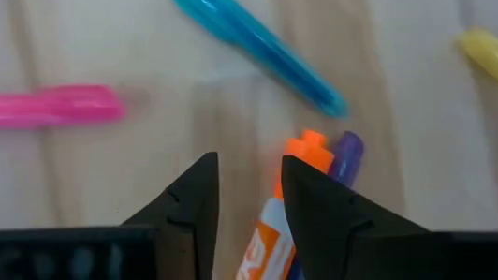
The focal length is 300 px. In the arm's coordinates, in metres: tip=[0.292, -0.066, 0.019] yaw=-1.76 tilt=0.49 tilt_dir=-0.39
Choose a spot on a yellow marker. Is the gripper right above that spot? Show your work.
Yellow marker: at (487, 50)
Spot straight below the gripper: (247, 165)
Error right in the image ≈ 0.107 m
Error up in the image ≈ 0.050 m
Image right, in the arm's axes = (cos(yaw), sin(yaw)) = (cos(-1.76), sin(-1.76)) = (-0.188, -0.982)
Image up, in the arm's axes = (-sin(yaw), cos(yaw)) = (0.982, -0.188)
Move = error right * image right + error up * image up = 0.107 * (-0.188, -0.982) + 0.050 * (0.982, -0.188) = (0.029, -0.114) m
Goal = tip + move = (0.292, -0.066) + (0.029, -0.114) = (0.321, -0.180) m
Length of the move = sqrt(0.029^2 + (-0.114)^2) = 0.118 m
Lined up (within 0.02 m)? 0.118 >= 0.02, so no
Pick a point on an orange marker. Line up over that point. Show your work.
Orange marker: at (270, 251)
Spot straight below the gripper: (247, 165)
Error right in the image ≈ 0.008 m
Error up in the image ≈ -0.033 m
Image right, in the arm's axes = (cos(yaw), sin(yaw)) = (cos(-1.76), sin(-1.76)) = (-0.188, -0.982)
Image up, in the arm's axes = (-sin(yaw), cos(yaw)) = (0.982, -0.188)
Move = error right * image right + error up * image up = 0.008 * (-0.188, -0.982) + (-0.033) * (0.982, -0.188) = (-0.034, -0.002) m
Goal = tip + move = (0.292, -0.066) + (-0.034, -0.002) = (0.258, -0.068) m
Length of the move = sqrt((-0.034)^2 + (-0.002)^2) = 0.034 m
Lined up already (within 0.02 m)? 0.034 >= 0.02, so no
